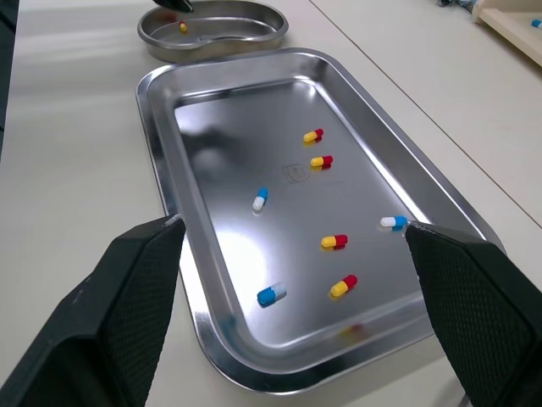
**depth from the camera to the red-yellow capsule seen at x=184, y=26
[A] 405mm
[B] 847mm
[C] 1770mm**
[A] 405mm

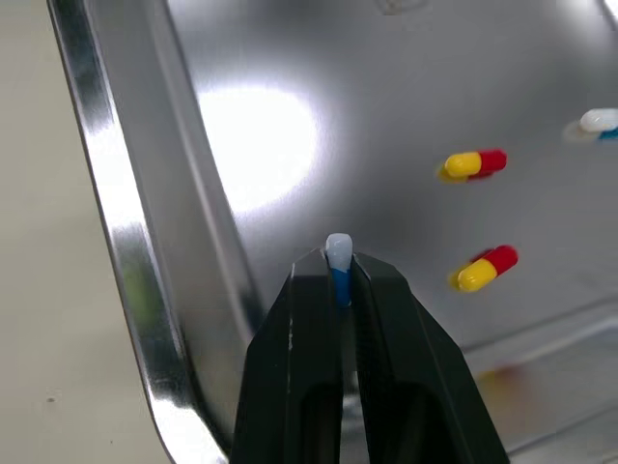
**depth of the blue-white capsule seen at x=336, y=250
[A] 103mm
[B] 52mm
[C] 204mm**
[A] 103mm

